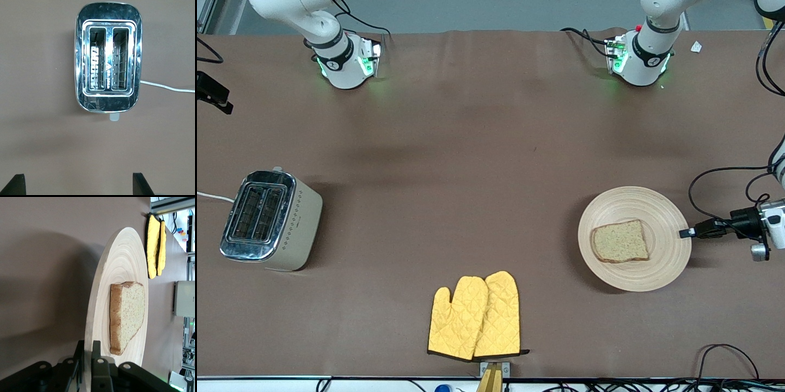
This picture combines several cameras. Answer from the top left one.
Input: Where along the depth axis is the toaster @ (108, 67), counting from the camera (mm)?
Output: Estimated at 420 mm.
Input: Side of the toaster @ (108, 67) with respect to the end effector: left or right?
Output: Should be right.
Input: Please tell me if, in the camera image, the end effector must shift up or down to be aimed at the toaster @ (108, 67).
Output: Go up.
